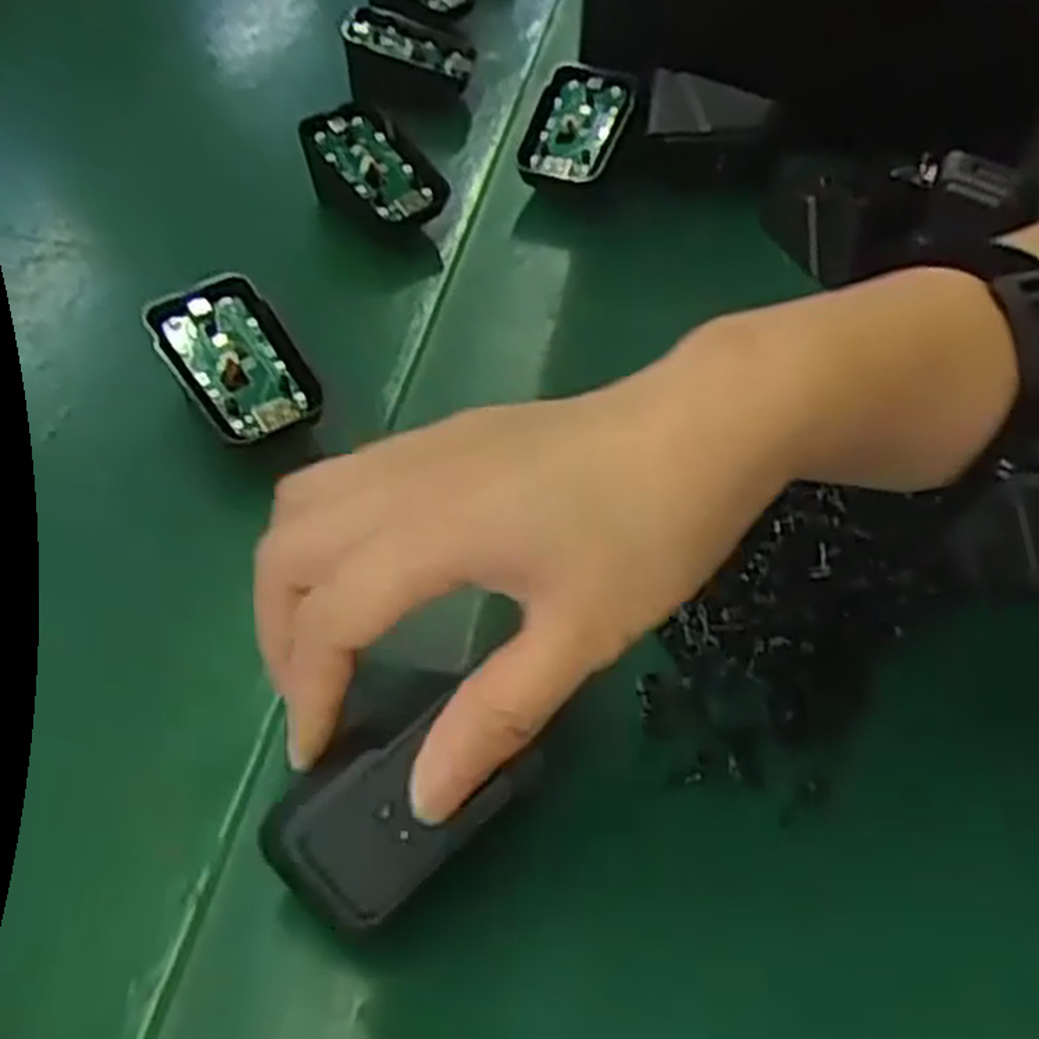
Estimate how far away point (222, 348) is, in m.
0.392
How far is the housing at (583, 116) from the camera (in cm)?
51.7
